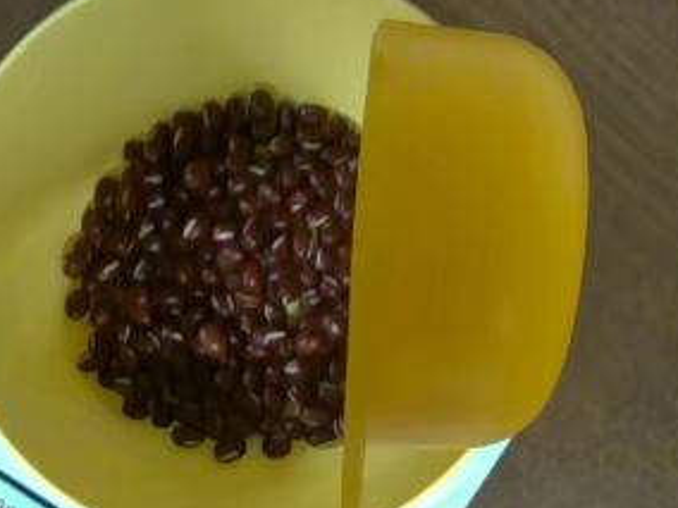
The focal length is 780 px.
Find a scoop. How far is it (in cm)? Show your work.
Position in the image: (473, 146)
Edges: (349, 336), (563, 352)
Size in pixels = √((563 - 349)² + (352 - 336)²) = 215 px
Physical size ≈ 2.8 cm
Depth = focal length × physical size / size in pixels = 780 × 2.8 / 215 = 10.2 cm
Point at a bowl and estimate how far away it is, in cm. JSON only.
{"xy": [204, 27], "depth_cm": 16.7}
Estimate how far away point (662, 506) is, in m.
0.243
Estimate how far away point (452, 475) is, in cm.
15.3
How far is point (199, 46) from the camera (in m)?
0.173
